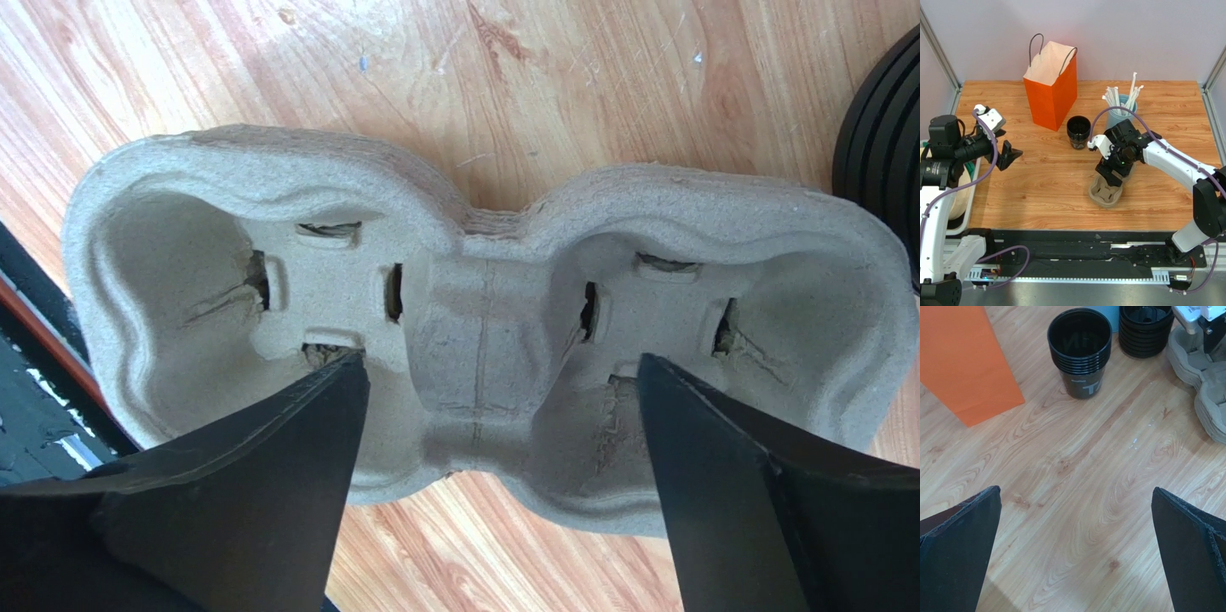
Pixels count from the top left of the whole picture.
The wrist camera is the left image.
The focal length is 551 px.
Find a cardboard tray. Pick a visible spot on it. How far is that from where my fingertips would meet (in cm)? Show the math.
Where the fingertips would meet: pixel (500, 367), depth ≈ 14.9 cm
Cardboard tray: pixel (681, 191), depth ≈ 12.2 cm
Forward = object depth − fingertip depth = 12.2 − 14.9 = -2.7 cm
Right of the fingertips ≈ 4.0 cm
Down from the fingertips ≈ -4.2 cm
Distance = √(forward² + right² + down²) = √((-2.7)² + 4.0² + (-4.2)²) = 6.4 cm
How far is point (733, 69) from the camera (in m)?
0.172
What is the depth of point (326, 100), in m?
0.185
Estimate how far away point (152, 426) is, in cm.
15.8
